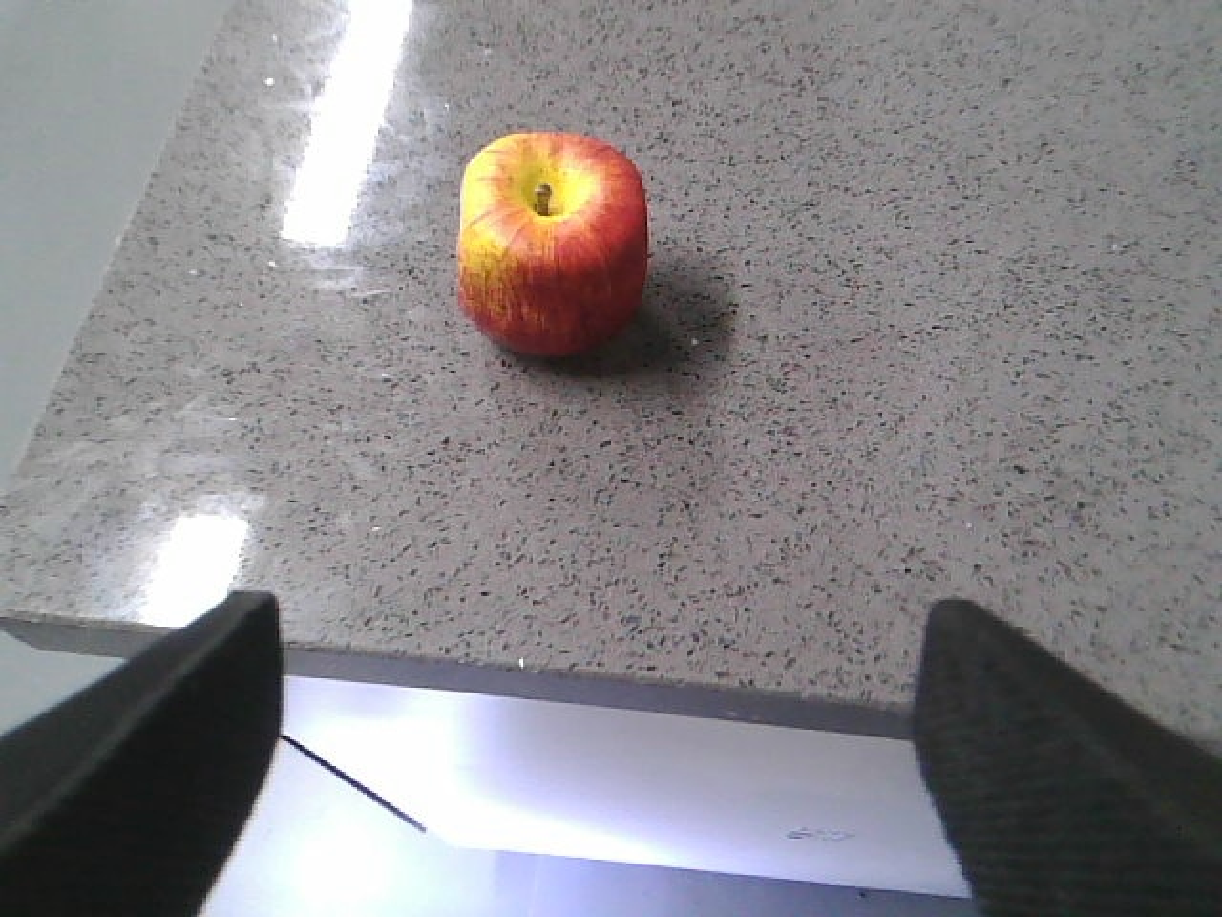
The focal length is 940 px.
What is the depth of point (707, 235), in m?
0.373
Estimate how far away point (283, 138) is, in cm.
40.3
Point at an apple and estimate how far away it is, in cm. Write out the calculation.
Pixel: (554, 224)
Edges: (552, 132), (552, 356)
Apparent size = 356 - 132 = 224 px
True size ~ 7.3 cm
Depth = focal length * true size / apparent size = 940 * 7.3 / 224 = 30.6 cm
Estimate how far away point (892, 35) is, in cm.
43.3
